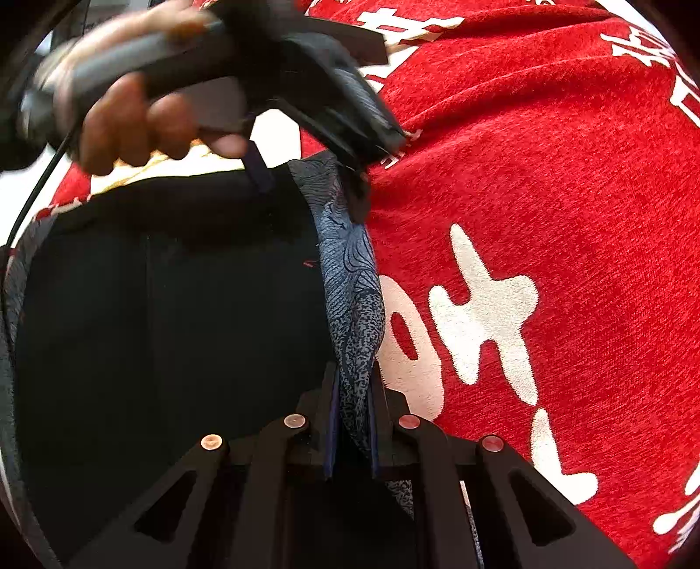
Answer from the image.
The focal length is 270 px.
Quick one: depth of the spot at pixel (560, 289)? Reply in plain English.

I'd estimate 17.0 cm.

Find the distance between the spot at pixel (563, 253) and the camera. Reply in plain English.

Roughly 16.9 cm from the viewpoint.

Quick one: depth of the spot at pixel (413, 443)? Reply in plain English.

6.7 cm.

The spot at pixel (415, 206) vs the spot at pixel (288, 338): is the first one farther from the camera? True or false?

True.

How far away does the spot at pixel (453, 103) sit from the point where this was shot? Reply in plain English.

Roughly 23.6 cm.

